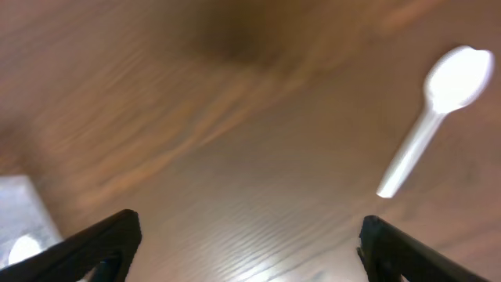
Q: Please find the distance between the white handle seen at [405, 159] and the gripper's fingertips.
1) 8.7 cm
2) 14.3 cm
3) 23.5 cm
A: 3)
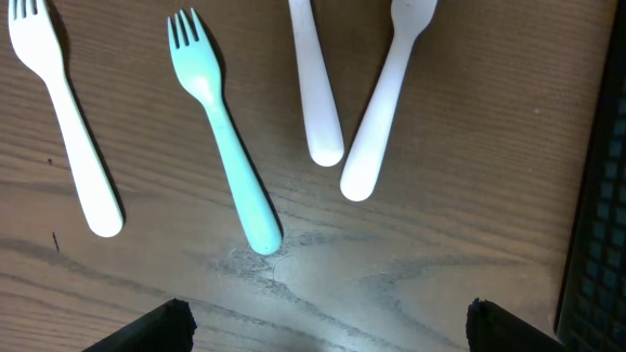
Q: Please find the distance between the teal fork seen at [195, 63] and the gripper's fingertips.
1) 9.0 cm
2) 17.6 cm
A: 2)
